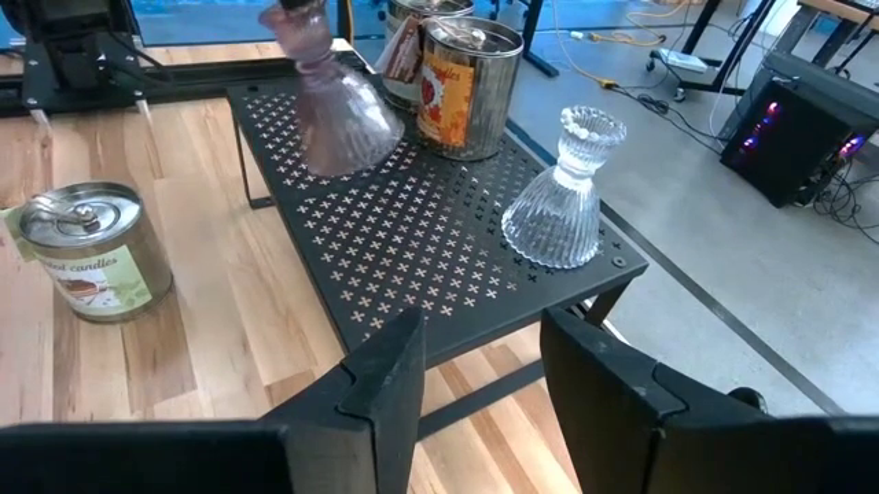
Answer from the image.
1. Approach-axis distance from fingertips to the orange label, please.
approximately 25.0 cm
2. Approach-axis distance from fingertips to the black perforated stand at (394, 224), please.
approximately 19.0 cm
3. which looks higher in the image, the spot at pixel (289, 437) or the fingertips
the fingertips
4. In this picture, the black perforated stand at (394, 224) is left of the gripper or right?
left
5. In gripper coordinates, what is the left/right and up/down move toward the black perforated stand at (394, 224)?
4.7 cm left and 3.6 cm down
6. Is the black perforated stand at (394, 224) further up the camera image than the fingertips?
yes
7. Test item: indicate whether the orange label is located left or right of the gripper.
left
